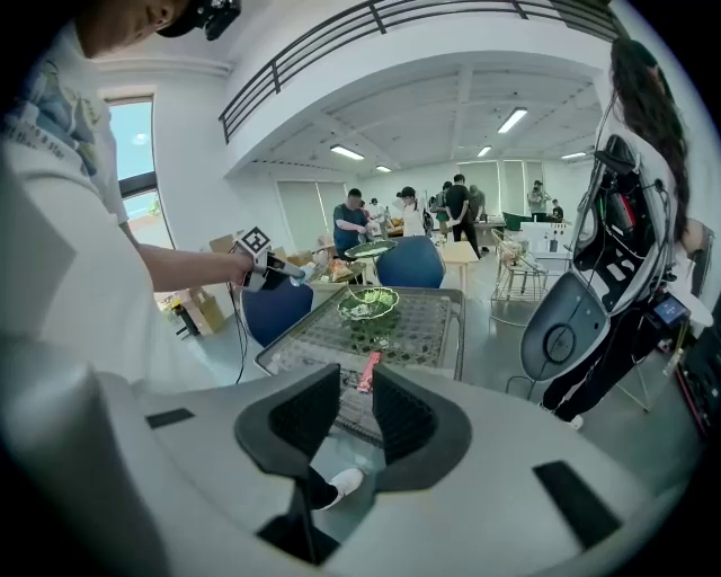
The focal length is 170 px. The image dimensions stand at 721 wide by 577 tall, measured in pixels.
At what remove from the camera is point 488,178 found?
456.0 cm

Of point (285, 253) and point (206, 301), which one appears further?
point (285, 253)

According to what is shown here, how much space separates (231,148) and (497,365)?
4.522 m

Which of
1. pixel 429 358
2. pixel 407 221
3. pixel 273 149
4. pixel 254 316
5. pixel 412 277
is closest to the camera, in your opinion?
pixel 429 358

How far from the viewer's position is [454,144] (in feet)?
11.298

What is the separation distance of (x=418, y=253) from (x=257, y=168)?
13.373 feet

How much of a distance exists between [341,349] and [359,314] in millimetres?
150

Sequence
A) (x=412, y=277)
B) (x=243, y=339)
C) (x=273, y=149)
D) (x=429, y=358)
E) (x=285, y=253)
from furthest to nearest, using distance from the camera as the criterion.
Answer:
1. (x=285, y=253)
2. (x=273, y=149)
3. (x=243, y=339)
4. (x=412, y=277)
5. (x=429, y=358)

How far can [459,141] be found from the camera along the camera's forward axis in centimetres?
336.0

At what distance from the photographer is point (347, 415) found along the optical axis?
324mm

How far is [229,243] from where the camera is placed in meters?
2.594

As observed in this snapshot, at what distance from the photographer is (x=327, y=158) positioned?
12.824 ft

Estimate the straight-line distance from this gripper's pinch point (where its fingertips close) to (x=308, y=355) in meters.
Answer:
0.494

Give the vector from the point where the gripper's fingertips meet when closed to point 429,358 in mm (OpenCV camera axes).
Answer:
(199, 151, 317)

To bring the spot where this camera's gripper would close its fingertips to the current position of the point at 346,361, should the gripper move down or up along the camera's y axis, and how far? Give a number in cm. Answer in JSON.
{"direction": "down", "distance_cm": 17.8}

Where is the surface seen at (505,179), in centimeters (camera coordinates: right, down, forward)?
(507.1, -363.6, 427.6)

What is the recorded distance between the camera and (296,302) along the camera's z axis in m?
1.018

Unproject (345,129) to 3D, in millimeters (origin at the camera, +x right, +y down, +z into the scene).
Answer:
(-250, -2794, 2434)

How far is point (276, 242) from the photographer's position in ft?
12.234

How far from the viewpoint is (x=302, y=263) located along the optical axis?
12.509ft

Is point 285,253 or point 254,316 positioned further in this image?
point 285,253

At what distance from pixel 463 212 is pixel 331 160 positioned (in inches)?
147.83

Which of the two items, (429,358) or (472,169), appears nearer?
(429,358)

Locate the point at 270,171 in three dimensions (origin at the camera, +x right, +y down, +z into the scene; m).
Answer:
(-2.086, -2.661, 3.341)

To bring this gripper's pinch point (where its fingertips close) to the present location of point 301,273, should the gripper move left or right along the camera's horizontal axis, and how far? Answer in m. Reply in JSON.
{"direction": "left", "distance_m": 0.153}

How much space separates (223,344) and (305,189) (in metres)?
4.350

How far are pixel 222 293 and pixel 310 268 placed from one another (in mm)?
3001
